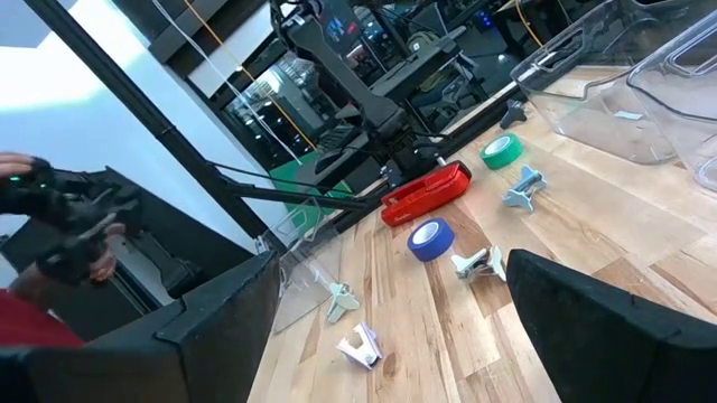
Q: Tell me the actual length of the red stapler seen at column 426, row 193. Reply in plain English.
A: I'd put the red stapler seen at column 426, row 193 at 6.7 in.
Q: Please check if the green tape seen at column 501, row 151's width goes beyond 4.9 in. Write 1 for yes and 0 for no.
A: 0
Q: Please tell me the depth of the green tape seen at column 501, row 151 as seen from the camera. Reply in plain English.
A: 21.7 in from the camera.
